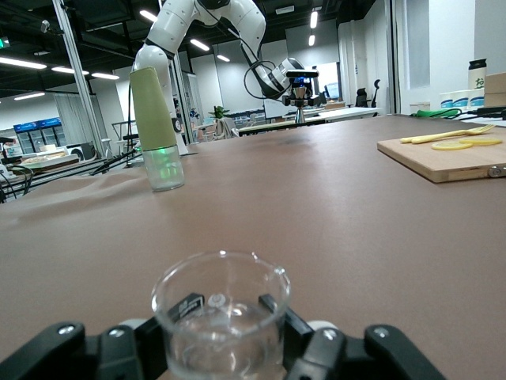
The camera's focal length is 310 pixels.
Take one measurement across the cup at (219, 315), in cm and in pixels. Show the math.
Physical size: about 5.2 cm
Edge pixels: (155, 315), (284, 315)
Size in the image = 284 - 155 = 129 px
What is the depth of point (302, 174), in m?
0.561
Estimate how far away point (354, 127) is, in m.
1.271
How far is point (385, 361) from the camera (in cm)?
9.6
